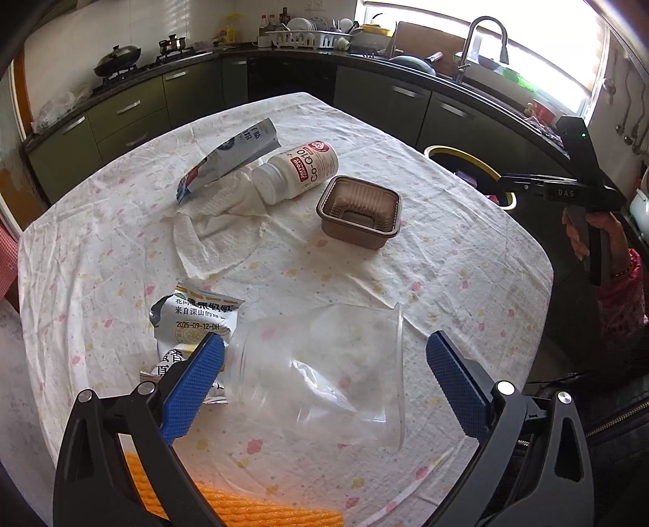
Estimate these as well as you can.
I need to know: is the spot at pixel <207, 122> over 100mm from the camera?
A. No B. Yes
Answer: B
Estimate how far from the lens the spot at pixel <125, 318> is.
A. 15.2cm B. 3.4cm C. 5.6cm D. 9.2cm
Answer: A
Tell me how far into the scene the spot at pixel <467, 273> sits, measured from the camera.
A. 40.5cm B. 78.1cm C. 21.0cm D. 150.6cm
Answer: C
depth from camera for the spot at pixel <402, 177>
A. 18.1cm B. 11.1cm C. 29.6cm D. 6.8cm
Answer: C
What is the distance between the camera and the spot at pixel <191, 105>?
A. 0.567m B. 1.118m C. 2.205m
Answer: B
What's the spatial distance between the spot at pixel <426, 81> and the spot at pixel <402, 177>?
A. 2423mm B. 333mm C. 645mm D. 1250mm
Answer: C
